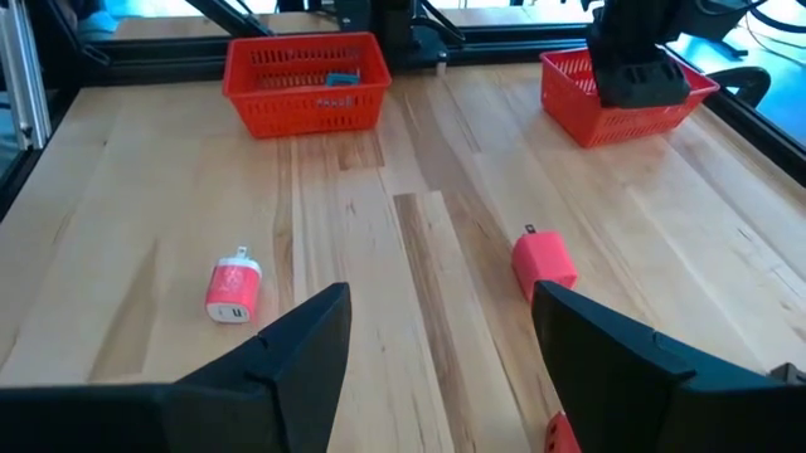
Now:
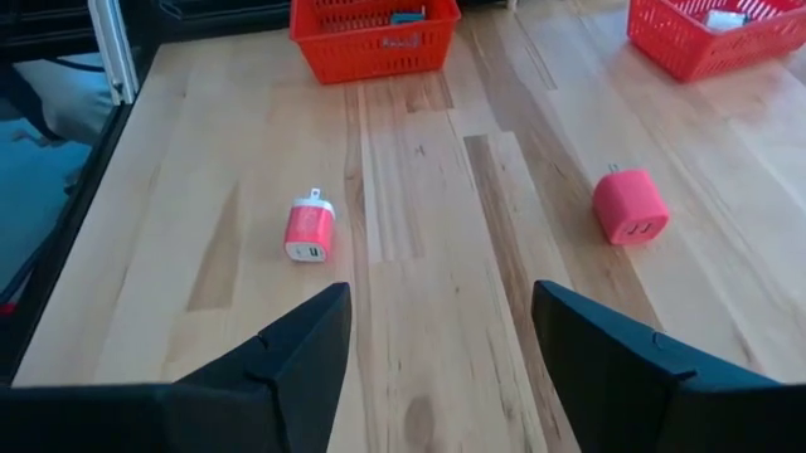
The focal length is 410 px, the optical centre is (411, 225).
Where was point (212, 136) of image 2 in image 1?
[133, 187]
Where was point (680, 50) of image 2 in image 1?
[582, 120]
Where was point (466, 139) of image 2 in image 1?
[396, 197]
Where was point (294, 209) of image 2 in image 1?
[217, 269]
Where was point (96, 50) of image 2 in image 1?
[5, 90]
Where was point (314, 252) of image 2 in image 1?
[237, 313]
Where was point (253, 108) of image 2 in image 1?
[181, 160]
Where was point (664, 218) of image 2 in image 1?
[573, 277]
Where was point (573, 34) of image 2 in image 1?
[495, 102]
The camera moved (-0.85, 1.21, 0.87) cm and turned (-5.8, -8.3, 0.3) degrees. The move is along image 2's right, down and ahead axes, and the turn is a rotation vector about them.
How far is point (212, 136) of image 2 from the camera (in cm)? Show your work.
In image 1: (133, 187)
Lens distortion: small
With the camera's turn undone = (133, 187) rotated by (5.8, 8.3, -0.3) degrees = (209, 151)
Shift in y = 151 - 136 = 15 px
Pixels from centre = 151 - 225 = -74 px
Depth = (focal length · move down - pixels from centre · move ahead) / shift = (410 · 1.21 - (-74) · 0.87) / 15 = (496.1 - (-64.38)) / 15 = 560.48 / 15 = 37.4 cm
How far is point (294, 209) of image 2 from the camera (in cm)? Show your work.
In image 1: (217, 269)
Lens distortion: small
With the camera's turn undone = (217, 269) rotated by (5.8, 8.3, -0.3) degrees = (286, 227)
Shift in y = 227 - 209 = 18 px
Pixels from centre = 227 - 225 = 2 px
Depth = (focal length · move down - pixels from centre · move ahead) / shift = (410 · 1.21 - 2 · 0.87) / 18 = (496.1 - 1.74) / 18 = 494.36 / 18 = 27.5 cm
